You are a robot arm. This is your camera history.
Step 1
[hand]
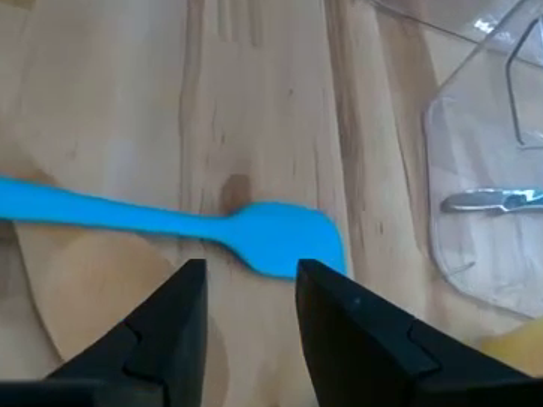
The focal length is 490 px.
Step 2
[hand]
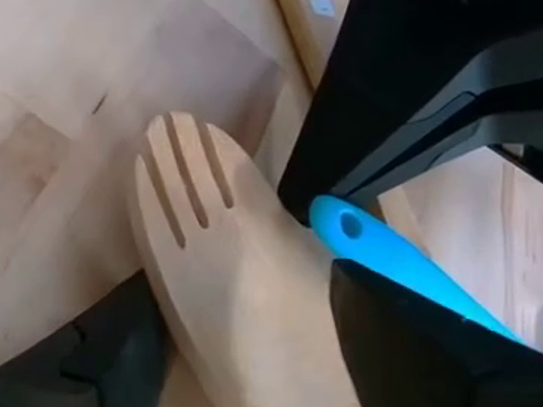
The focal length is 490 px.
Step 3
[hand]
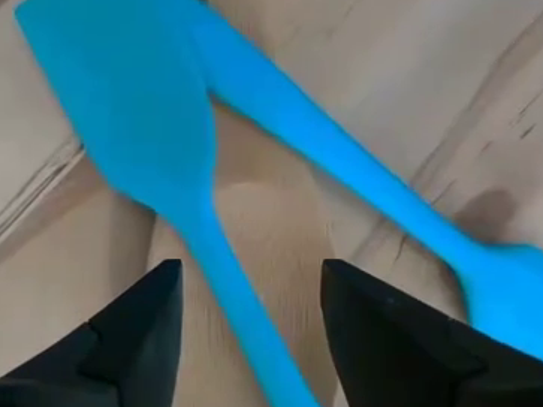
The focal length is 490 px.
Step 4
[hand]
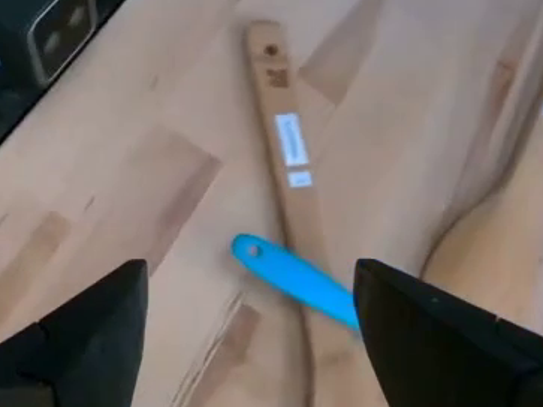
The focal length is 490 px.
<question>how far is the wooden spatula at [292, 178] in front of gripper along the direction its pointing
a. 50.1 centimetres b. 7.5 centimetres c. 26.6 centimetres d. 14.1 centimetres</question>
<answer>d.</answer>
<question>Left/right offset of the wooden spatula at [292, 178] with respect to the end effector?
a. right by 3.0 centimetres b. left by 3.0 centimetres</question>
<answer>a.</answer>
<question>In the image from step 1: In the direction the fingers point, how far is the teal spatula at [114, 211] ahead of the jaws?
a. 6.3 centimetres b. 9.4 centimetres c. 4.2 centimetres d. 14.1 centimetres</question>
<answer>b.</answer>
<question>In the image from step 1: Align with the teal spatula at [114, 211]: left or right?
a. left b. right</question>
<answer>a.</answer>
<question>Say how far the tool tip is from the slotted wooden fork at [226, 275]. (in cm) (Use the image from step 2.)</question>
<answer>1.2 centimetres</answer>
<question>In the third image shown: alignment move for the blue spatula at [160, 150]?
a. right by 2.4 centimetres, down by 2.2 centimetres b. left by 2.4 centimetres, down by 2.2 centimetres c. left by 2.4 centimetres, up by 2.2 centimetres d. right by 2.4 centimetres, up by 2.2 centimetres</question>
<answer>c.</answer>
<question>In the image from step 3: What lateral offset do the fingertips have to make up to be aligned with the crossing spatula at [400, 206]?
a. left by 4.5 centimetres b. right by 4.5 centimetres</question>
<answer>b.</answer>
